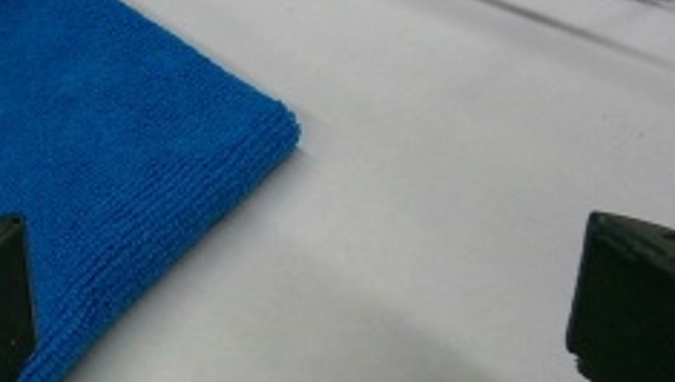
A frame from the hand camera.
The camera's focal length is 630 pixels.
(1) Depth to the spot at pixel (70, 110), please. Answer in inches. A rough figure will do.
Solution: 7 in
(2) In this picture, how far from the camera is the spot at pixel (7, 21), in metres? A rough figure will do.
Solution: 0.20 m
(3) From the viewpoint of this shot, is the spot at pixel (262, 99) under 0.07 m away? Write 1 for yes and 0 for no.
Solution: 0
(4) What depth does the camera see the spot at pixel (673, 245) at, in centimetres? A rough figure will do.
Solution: 8 cm
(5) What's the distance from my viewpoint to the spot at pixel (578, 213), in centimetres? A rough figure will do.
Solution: 16 cm
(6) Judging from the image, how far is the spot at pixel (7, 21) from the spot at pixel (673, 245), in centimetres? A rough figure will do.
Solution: 21 cm
